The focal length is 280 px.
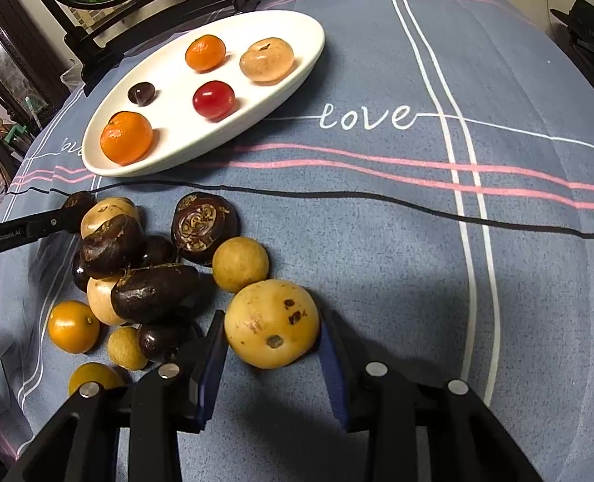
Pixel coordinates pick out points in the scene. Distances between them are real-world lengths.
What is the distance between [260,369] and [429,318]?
0.080 metres

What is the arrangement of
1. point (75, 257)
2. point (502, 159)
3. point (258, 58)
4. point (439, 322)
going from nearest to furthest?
point (439, 322) < point (502, 159) < point (75, 257) < point (258, 58)

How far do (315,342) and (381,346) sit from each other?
0.029 metres

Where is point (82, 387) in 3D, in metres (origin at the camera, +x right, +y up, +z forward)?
(-0.062, -0.043, 0.055)

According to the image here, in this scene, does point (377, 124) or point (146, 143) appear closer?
point (377, 124)

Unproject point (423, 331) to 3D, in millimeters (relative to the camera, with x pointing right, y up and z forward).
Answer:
(56, -39, 108)

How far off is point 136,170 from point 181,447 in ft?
0.561

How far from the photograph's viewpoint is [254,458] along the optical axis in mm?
99

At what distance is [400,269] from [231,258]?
0.259ft

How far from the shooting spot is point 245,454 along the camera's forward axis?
101mm

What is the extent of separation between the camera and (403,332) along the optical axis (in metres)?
0.111

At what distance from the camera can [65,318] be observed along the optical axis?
0.128 m

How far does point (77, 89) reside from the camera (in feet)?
1.363

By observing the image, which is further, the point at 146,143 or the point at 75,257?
the point at 146,143

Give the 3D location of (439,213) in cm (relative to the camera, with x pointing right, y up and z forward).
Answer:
(7.2, 1.4, 12.7)

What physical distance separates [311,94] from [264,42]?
0.207ft

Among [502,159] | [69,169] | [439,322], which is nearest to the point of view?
[439,322]

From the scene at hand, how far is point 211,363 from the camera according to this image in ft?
0.268

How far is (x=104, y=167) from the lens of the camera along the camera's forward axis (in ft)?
0.606

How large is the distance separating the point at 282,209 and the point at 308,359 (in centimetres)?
8.0

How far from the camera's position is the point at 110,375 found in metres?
0.118

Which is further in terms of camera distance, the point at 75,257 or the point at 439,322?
the point at 75,257

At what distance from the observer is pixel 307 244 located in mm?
140
